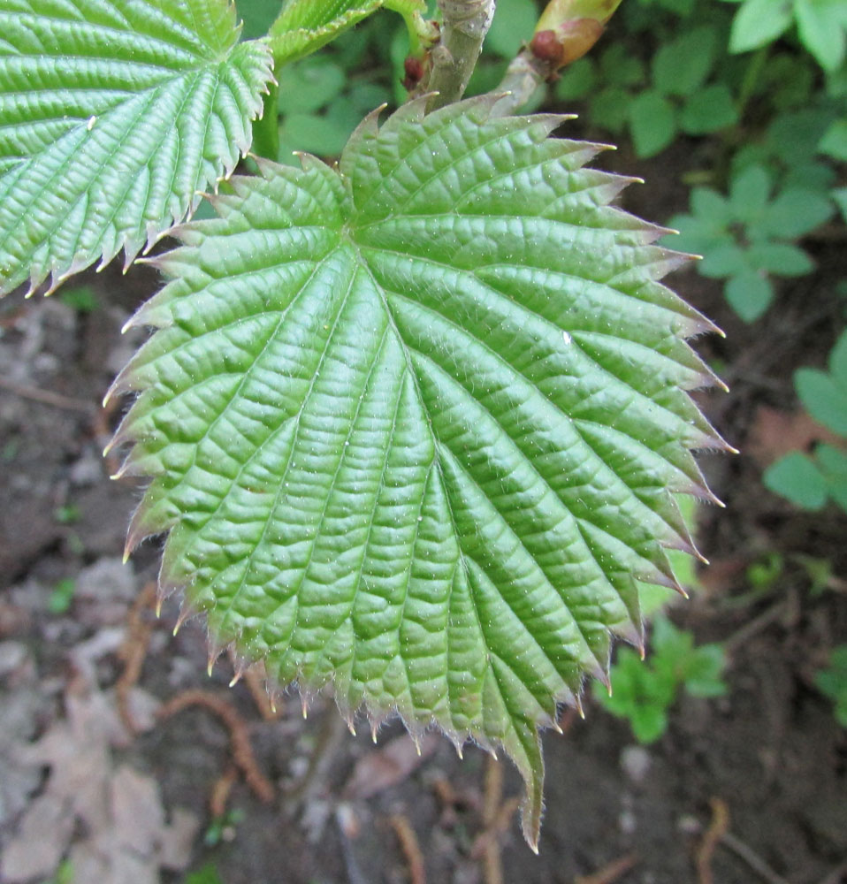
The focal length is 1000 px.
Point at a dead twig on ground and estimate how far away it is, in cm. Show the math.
Location: (134, 651)
Edges: (127, 729), (150, 581)
Span in pixels = √((150 − 127)² + (729 − 581)²) = 150 px
Real span ≈ 5.3 cm
Depth = focal length × real span ÷ span in pixels = 1000 × 5.3 ÷ 150 = 35.3 cm
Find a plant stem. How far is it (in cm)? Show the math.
Location: (751, 79)
Edges: (738, 118), (764, 46)
Span in pixels = √((764 − 738)² + (118 − 46)²) = 77 px
Real span ≈ 2.7 cm
Depth = focal length × real span ÷ span in pixels = 1000 × 2.7 ÷ 77 = 35.1 cm
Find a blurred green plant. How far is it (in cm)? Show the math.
Location: (750, 235)
Edges: (697, 265), (824, 196)
Span in pixels = √((824 − 697)² + (265 − 196)²) = 145 px
Real span ≈ 4.7 cm
Depth = focal length × real span ÷ span in pixels = 1000 × 4.7 ÷ 145 = 32.4 cm
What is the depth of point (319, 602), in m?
0.20
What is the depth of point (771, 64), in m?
0.35
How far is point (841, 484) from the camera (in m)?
0.32
